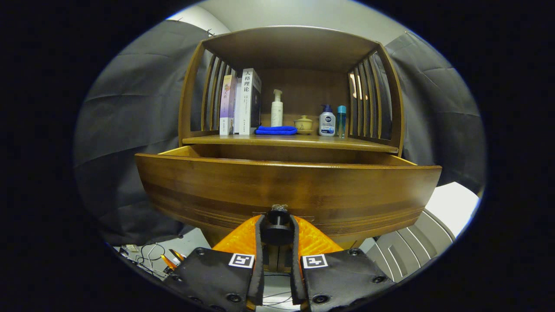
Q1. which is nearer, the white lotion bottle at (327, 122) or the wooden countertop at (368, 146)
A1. The wooden countertop, I think.

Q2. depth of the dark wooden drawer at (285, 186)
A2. Around 156 mm.

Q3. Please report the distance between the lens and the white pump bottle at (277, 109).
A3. Somewhere near 485 mm.

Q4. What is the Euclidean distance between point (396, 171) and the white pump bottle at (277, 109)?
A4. Around 447 mm, point to point.

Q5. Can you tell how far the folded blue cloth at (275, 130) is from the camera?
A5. The depth is 452 mm.

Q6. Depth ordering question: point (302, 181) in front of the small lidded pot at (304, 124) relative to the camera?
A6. yes

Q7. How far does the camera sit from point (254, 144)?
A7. Close to 277 mm.

